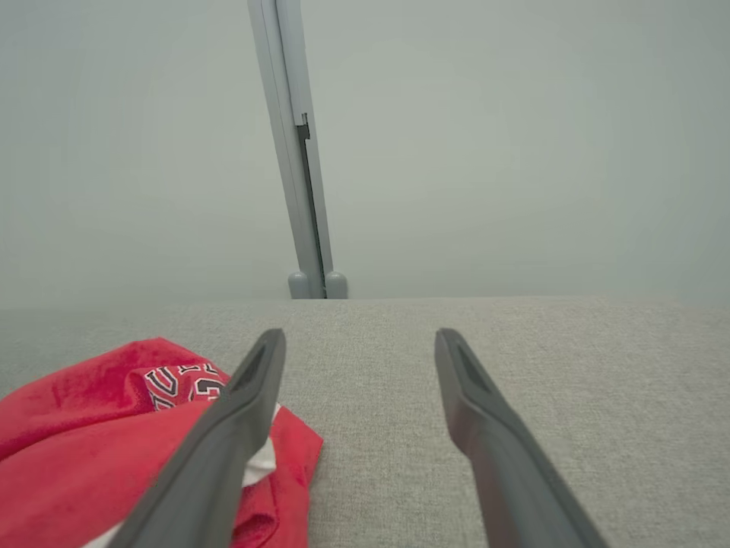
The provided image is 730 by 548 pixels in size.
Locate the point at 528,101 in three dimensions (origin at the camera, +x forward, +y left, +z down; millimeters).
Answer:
(536, -223, -235)

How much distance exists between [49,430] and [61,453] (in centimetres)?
4.0

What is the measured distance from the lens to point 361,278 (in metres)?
0.694

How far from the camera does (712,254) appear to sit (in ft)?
1.995

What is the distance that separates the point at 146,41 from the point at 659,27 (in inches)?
26.89

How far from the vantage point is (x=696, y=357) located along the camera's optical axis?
10.33 inches

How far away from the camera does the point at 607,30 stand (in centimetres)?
48.9

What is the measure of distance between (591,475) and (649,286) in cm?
59.3

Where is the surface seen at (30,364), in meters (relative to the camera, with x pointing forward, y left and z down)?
(0.293, 0.281, 0.076)

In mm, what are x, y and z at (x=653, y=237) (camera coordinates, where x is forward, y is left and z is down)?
(605, -457, -58)

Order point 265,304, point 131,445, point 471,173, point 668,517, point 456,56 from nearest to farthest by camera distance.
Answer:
point 131,445 < point 668,517 < point 265,304 < point 456,56 < point 471,173

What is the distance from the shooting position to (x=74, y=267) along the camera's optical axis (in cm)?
73.8

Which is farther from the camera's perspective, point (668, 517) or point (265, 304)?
point (265, 304)

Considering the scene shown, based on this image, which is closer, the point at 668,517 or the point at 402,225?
the point at 668,517

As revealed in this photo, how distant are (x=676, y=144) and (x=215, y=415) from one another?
694 millimetres

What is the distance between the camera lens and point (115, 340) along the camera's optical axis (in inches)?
12.58

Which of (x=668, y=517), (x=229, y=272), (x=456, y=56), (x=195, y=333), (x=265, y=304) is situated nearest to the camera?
(x=668, y=517)

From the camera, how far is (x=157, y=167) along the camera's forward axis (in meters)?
0.628

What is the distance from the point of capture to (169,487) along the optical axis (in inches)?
2.22

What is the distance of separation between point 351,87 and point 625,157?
0.405 meters

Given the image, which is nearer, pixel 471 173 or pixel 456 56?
pixel 456 56

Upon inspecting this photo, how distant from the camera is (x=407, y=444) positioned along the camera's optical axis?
20.3 cm

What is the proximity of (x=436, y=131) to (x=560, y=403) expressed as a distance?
0.442 meters
